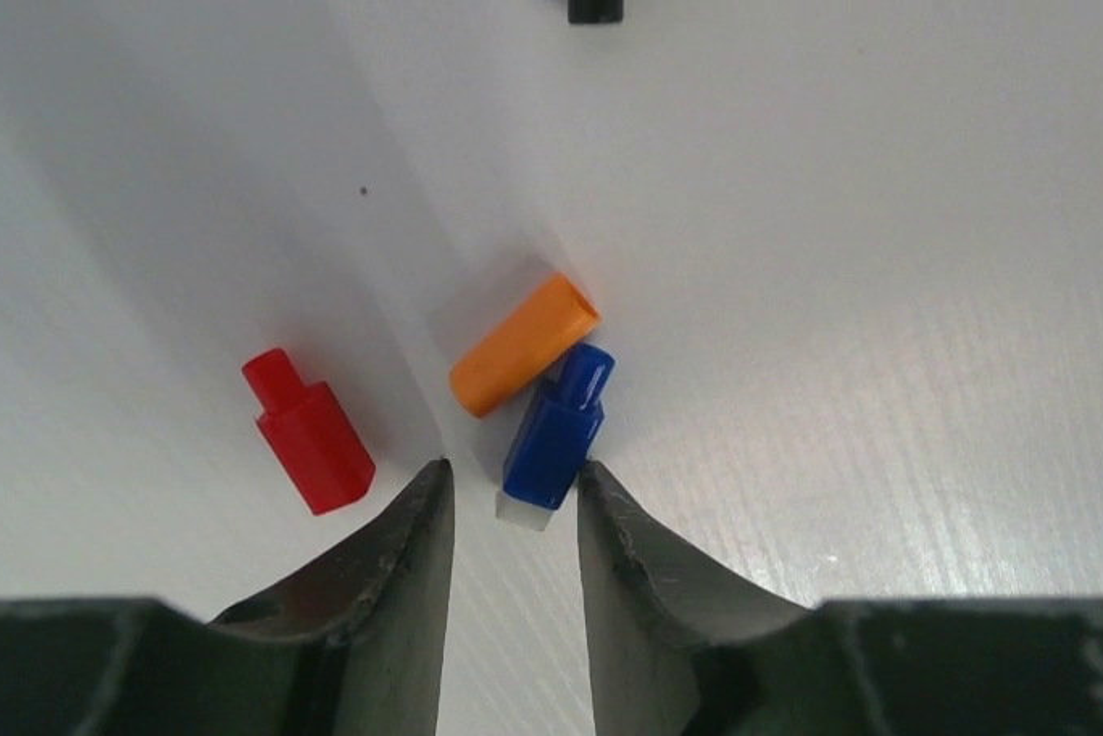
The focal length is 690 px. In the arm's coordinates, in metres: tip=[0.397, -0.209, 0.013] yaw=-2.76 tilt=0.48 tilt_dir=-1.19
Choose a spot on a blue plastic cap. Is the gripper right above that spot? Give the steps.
Blue plastic cap: at (563, 415)
Where the gripper would land: (515, 472)
Error right in the image ~ 0.009 m
Error up in the image ~ 0.018 m
Image right, in the arm's axes = (cos(yaw), sin(yaw)) = (cos(-2.76), sin(-2.76)) = (-0.928, -0.372)
Image up, in the arm's axes = (-sin(yaw), cos(yaw)) = (0.372, -0.928)
Move = error right * image right + error up * image up = 0.009 * (-0.928, -0.372) + 0.018 * (0.372, -0.928) = (-0.002, -0.020) m
New position = tip + move = (0.397, -0.209) + (-0.002, -0.020) = (0.395, -0.229) m
Distance to move = sqrt((-0.002)**2 + (-0.020)**2) = 0.02010 m
Lined up (within 0.02 m)? 0.02010 >= 0.02, so no
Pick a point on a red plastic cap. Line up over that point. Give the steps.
Red plastic cap: at (303, 423)
Where the gripper would land: (515, 472)
Error right in the image ~ -0.041 m
Error up in the image ~ 0.015 m
Image right, in the arm's axes = (cos(yaw), sin(yaw)) = (cos(-2.76), sin(-2.76)) = (-0.928, -0.372)
Image up, in the arm's axes = (-sin(yaw), cos(yaw)) = (0.372, -0.928)
Move = error right * image right + error up * image up = -0.041 * (-0.928, -0.372) + 0.015 * (0.372, -0.928) = (0.044, 0.001) m
New position = tip + move = (0.397, -0.209) + (0.044, 0.001) = (0.441, -0.208) m
Distance to move = sqrt(0.044**2 + 0.001**2) = 0.044 m
Lined up before moving (within 0.02 m)? 0.044 >= 0.02, so no
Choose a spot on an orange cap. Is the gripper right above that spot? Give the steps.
Orange cap: at (555, 318)
Where the gripper would land: (515, 472)
Error right in the image ~ 0.008 m
Error up in the image ~ 0.037 m
Image right, in the arm's axes = (cos(yaw), sin(yaw)) = (cos(-2.76), sin(-2.76)) = (-0.928, -0.372)
Image up, in the arm's axes = (-sin(yaw), cos(yaw)) = (0.372, -0.928)
Move = error right * image right + error up * image up = 0.008 * (-0.928, -0.372) + 0.037 * (0.372, -0.928) = (0.006, -0.037) m
New position = tip + move = (0.397, -0.209) + (0.006, -0.037) = (0.403, -0.246) m
Distance to move = sqrt(0.006**2 + (-0.037)**2) = 0.037 m
Lined up (within 0.02 m)? 0.037 >= 0.02, so no
